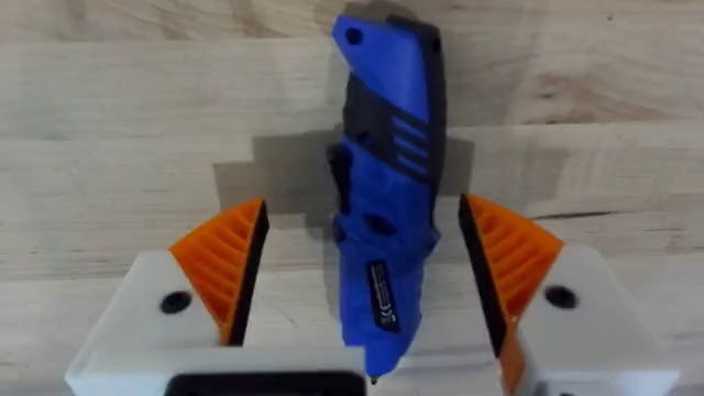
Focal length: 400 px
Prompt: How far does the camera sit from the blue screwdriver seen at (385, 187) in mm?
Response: 183 millimetres

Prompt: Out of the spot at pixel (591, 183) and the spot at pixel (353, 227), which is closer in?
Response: The spot at pixel (353, 227)

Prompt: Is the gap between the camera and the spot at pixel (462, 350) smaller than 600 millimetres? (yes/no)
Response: Yes

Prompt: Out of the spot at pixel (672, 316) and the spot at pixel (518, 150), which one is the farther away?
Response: The spot at pixel (672, 316)

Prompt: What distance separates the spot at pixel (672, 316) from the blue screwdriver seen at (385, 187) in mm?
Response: 255 millimetres

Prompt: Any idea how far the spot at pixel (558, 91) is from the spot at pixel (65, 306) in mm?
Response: 320 millimetres

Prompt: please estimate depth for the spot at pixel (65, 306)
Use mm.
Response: 258 millimetres

